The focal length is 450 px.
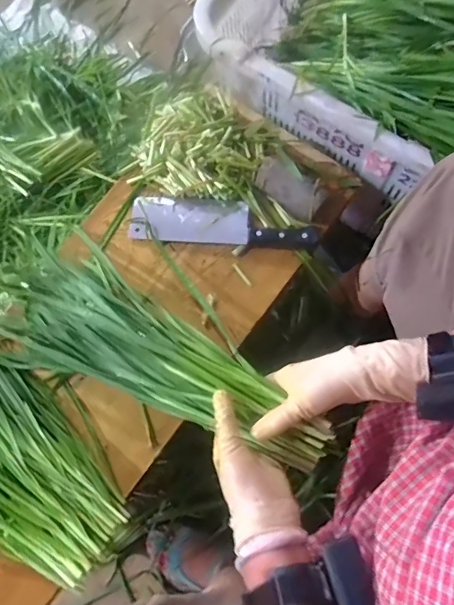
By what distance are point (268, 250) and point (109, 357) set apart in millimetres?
269

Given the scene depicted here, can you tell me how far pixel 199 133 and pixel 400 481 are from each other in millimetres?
551

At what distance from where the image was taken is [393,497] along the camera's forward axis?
414mm

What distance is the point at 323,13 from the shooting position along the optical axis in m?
0.747

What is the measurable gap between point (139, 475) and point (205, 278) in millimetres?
283

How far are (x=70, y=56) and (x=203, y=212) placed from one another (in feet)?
2.352

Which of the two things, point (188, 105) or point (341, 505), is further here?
point (188, 105)

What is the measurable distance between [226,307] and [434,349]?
30.5 cm

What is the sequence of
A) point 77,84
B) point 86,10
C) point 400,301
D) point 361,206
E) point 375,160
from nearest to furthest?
1. point 400,301
2. point 375,160
3. point 361,206
4. point 77,84
5. point 86,10

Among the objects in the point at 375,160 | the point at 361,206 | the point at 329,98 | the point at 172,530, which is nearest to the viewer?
the point at 329,98

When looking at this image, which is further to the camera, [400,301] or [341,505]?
[400,301]

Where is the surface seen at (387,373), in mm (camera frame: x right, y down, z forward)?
(153, 68, 424)

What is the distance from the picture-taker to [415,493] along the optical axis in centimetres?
41.0

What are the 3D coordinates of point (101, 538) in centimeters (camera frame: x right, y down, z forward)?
(-15.1, 28.3, 53.6)

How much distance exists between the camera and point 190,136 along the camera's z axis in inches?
27.01

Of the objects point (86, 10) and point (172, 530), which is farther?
point (86, 10)

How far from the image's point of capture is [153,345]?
1.749ft

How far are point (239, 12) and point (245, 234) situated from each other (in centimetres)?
38.9

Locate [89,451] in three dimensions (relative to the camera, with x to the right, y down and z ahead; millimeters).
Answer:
(-184, 199, 598)

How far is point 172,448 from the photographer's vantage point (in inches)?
30.53

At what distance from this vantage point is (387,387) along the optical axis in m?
0.434

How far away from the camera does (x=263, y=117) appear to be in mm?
726

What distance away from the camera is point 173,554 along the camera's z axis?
29.94 inches
